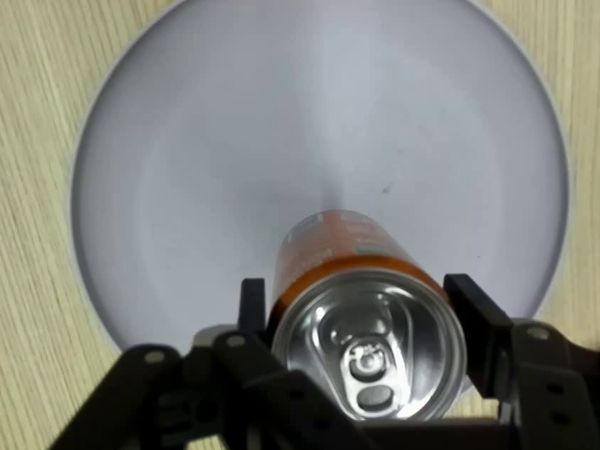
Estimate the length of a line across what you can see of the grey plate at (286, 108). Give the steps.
Physical size ≈ 25.3 cm
Edge pixels: (71, 186), (562, 137)
Size in the image = √((562 − 71)² + (186 − 137)²) = 493 px
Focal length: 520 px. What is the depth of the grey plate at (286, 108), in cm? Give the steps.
Distance from the camera = focal length × physical size / size in the image = 520 × 25.3 / 493 = 26.7 cm
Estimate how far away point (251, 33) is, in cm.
25.7
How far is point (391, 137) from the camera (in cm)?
27.2
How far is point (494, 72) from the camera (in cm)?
25.5
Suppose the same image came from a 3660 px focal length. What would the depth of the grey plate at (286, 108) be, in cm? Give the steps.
Distance from the camera = focal length × physical size / size in the image = 3660 × 25.3 / 493 = 187.8 cm
